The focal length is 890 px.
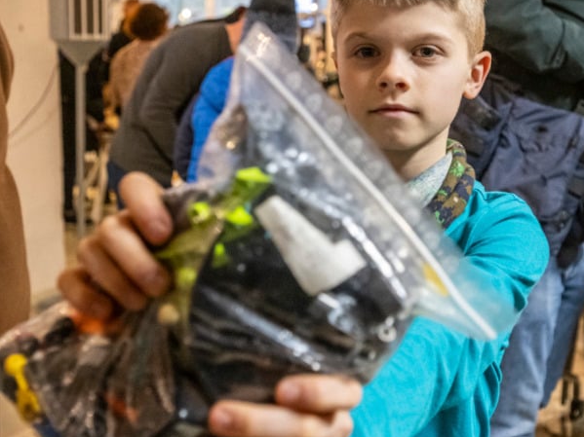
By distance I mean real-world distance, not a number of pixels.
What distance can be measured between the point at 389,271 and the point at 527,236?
1.41 ft

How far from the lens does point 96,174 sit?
22.9 ft

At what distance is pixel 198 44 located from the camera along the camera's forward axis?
253 centimetres

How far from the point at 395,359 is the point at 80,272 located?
242 millimetres

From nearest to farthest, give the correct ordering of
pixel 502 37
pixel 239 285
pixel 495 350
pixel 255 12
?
1. pixel 239 285
2. pixel 495 350
3. pixel 502 37
4. pixel 255 12

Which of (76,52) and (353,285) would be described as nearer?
(353,285)

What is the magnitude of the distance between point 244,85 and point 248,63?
12mm

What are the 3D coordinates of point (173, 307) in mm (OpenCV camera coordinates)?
(-61, 46, 457)

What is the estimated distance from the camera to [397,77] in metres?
0.88

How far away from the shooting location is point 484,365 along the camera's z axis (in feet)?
2.41

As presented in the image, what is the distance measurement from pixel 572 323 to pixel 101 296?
6.10 ft

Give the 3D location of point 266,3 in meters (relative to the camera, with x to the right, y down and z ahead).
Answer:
(-0.07, -0.57, 2.38)

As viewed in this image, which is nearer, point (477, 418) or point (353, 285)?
point (353, 285)

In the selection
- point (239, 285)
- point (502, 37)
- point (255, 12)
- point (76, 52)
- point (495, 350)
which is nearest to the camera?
point (239, 285)

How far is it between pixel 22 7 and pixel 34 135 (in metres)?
0.52

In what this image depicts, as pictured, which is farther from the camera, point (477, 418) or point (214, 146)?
point (477, 418)

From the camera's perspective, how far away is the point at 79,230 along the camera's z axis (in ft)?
14.1

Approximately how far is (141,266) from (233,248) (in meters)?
0.05

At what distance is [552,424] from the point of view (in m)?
3.18

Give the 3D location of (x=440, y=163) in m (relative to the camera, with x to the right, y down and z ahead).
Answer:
(0.16, -0.06, 0.94)

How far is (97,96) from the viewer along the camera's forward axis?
6770 millimetres

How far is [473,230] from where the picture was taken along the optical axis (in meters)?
0.87

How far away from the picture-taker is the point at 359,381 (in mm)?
479
